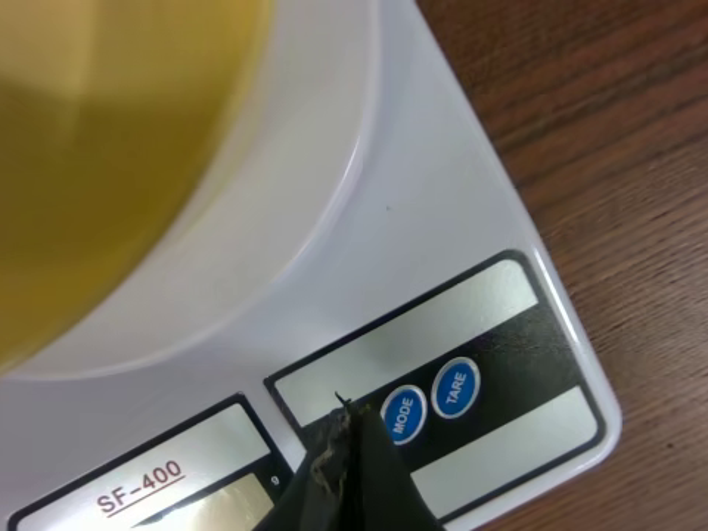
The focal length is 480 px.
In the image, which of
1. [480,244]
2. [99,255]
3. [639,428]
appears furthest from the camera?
[639,428]

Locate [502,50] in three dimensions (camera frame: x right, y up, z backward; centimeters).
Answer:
(4.1, 5.9, -13.0)

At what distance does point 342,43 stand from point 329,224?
3.7 centimetres

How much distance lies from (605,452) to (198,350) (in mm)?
105

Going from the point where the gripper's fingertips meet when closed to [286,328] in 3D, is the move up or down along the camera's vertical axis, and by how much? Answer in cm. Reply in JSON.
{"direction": "up", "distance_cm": 1.9}

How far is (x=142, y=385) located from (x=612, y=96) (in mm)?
144

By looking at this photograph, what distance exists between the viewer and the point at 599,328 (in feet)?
0.435

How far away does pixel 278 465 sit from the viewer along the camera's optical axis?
0.387 ft

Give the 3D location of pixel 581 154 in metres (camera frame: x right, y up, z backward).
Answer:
(0.063, 0.031, -0.131)

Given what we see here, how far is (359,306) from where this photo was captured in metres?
0.113

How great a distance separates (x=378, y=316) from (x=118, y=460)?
0.073 metres

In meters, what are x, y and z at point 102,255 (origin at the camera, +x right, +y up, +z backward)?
(-0.047, 0.002, -0.090)

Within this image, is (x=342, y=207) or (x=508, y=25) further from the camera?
(x=508, y=25)

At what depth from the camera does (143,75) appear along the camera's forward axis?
9.3cm

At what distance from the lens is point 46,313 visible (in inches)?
2.56

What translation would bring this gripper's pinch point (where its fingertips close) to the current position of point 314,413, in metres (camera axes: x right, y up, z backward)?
(-0.010, -0.002, -0.021)

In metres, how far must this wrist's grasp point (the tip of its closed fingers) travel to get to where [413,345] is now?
0.027

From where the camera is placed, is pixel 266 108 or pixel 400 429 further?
pixel 400 429

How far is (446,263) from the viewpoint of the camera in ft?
0.367

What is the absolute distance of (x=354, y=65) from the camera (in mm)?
97

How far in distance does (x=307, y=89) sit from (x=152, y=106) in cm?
3.0

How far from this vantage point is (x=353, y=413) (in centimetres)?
9.0

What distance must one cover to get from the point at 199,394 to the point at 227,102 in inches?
2.67

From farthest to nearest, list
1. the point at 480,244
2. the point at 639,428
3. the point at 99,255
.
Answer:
1. the point at 639,428
2. the point at 480,244
3. the point at 99,255

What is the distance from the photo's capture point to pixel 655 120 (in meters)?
0.130

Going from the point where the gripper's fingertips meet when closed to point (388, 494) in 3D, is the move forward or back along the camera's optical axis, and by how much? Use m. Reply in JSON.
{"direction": "back", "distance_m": 0.034}
